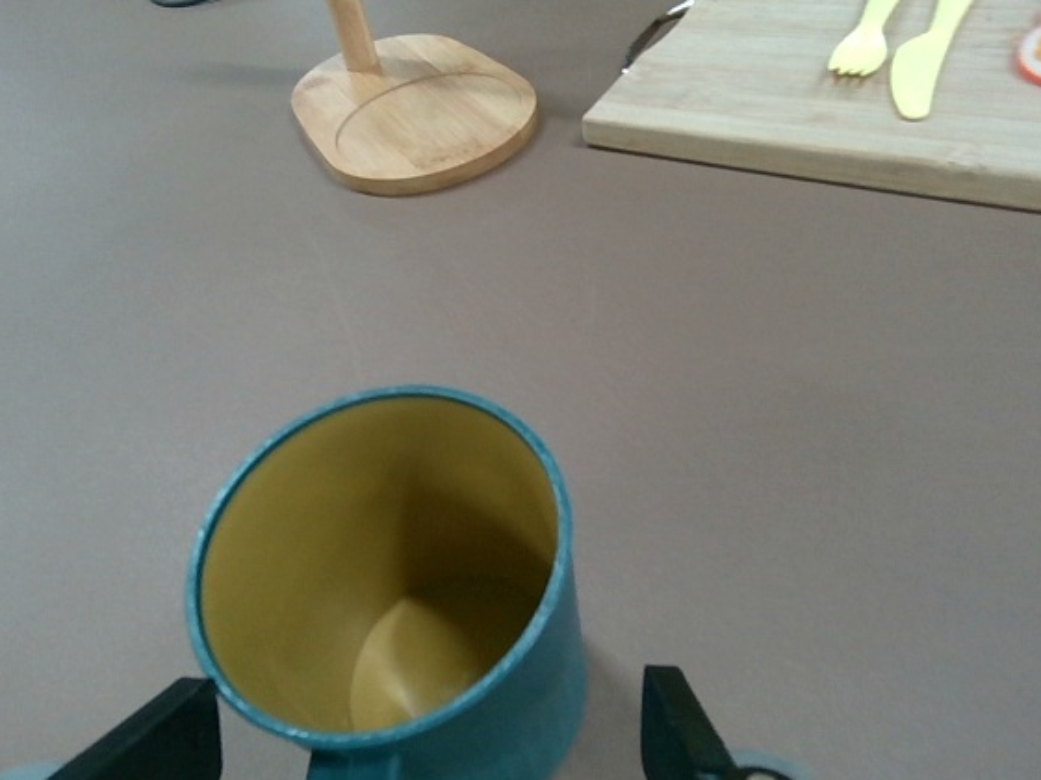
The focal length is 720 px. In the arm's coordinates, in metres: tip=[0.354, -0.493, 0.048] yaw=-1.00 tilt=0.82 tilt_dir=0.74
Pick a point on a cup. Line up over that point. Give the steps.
Cup: at (381, 593)
Going straight down, the gripper lands at: (479, 778)
Gap right in the image ≈ -0.028 m
Gap up in the image ≈ 0.054 m
Image right, in the arm's axes = (cos(yaw), sin(yaw)) = (cos(-1.00), sin(-1.00)) = (0.540, -0.841)
Image up, in the arm's axes = (-sin(yaw), cos(yaw)) = (0.841, 0.540)
Move = gap right × image right + gap up × image up = -0.028 × (0.540, -0.841) + 0.054 × (0.841, 0.540) = (0.030, 0.053) m
Goal = tip + move = (0.354, -0.493) + (0.030, 0.053) = (0.384, -0.440) m
Length of the move = √(0.030² + 0.053²) = 0.061 m
Lined up before the move (within 0.02 m)? 0.061 ≥ 0.02, so no
